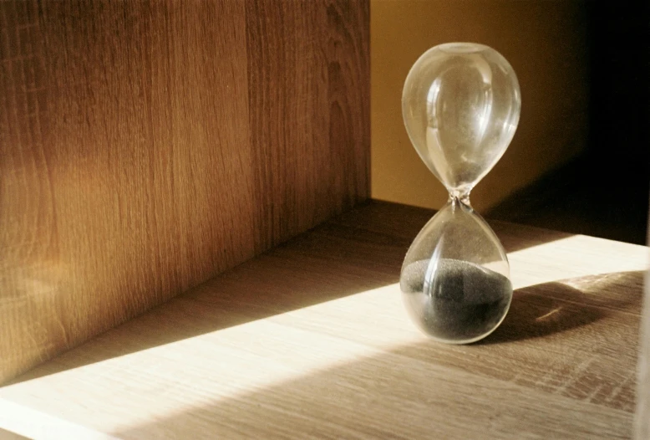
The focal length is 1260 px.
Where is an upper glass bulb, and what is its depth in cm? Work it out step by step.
Pixel: (460, 111)
Opposite edges: (459, 195), (464, 43)
Size in the image = √((464 − 459)² + (195 − 43)²) = 152 px
Actual size ≈ 7.4 cm
Depth = focal length × actual size / size in the image = 1260 × 7.4 / 152 = 61.3 cm
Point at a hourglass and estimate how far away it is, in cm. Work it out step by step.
Pixel: (459, 158)
Opposite edges: (454, 341), (462, 43)
Size in the image = √((462 − 454)² + (341 − 43)²) = 298 px
Actual size ≈ 14.9 cm
Depth = focal length × actual size / size in the image = 1260 × 14.9 / 298 = 63.0 cm
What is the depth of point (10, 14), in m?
0.591
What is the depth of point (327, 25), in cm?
82.6
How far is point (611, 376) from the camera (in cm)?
61.9
